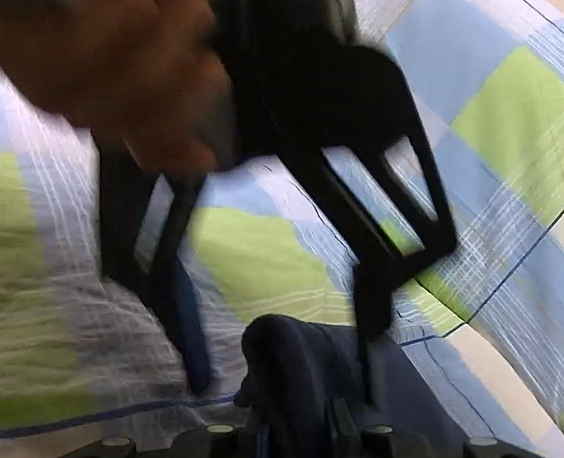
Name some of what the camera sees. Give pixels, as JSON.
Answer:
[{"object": "checked green-and-blue bedspread", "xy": [537, 135]}]

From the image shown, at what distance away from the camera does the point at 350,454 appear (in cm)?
9.1

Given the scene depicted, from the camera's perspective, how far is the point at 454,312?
1.907 feet

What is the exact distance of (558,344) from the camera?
0.493 meters

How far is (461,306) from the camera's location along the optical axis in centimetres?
57.3

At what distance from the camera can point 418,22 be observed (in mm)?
619

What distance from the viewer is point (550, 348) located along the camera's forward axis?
49.9 centimetres

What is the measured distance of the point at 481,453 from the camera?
0.074 metres
